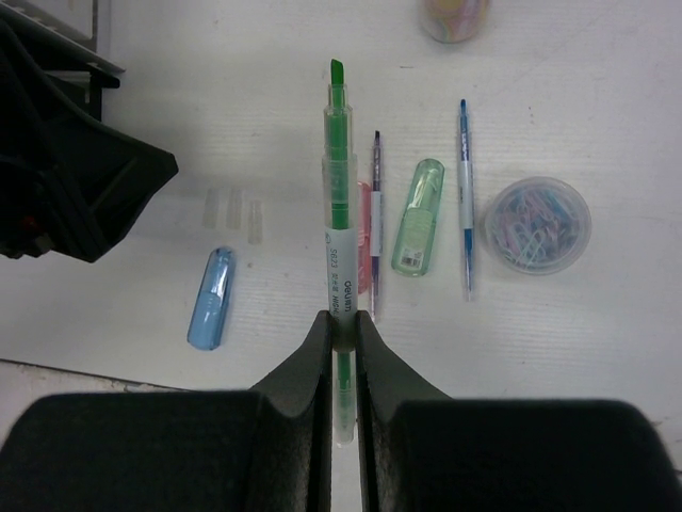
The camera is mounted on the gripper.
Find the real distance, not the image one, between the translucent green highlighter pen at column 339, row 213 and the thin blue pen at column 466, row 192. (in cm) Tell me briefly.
Just about 20.1cm.
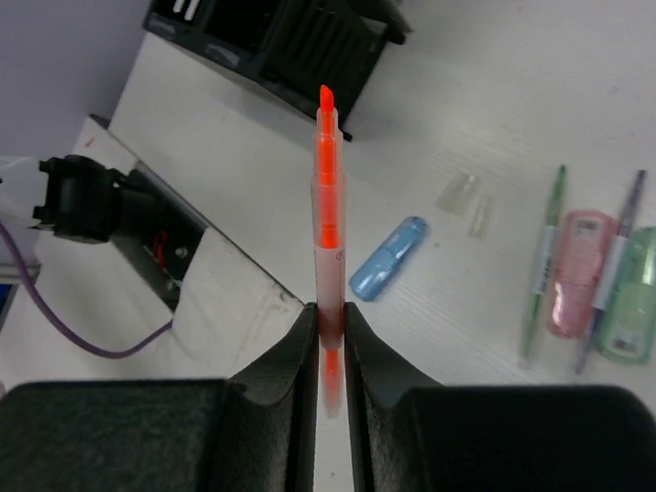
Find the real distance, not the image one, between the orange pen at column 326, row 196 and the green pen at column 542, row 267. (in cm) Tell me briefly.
Just about 22.4cm.
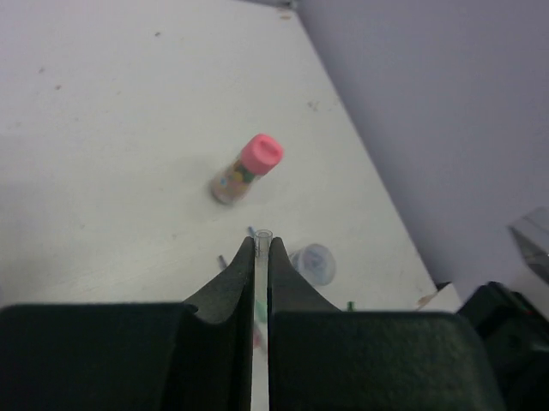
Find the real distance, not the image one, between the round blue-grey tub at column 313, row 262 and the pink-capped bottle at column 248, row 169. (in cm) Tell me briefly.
Just about 16.2cm.
